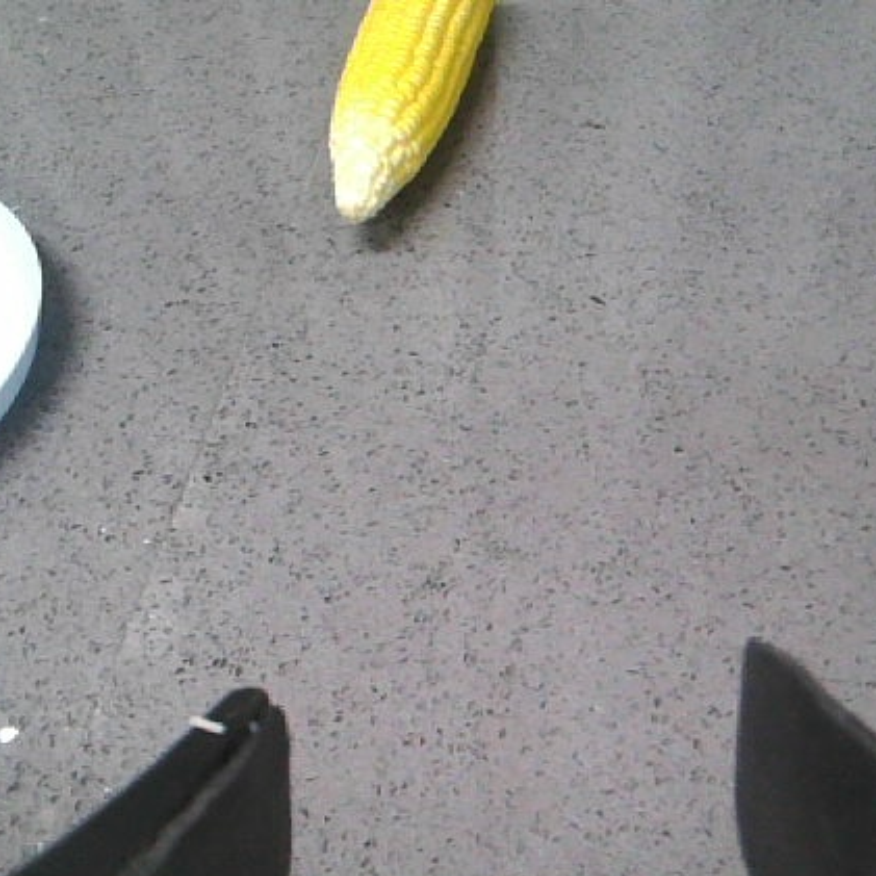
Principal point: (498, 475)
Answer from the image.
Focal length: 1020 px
Position of the corn w.r.t. the fingertips, camera axes x forward, y left, z up, in centimeters.
[28.5, 3.6, 19.9]
